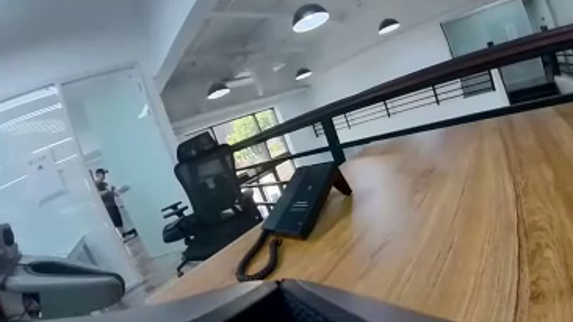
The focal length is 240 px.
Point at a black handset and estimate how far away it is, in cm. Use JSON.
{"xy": [296, 211], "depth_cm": 48.1}
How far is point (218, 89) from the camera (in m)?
5.231
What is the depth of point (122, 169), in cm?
265.8
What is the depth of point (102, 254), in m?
2.146
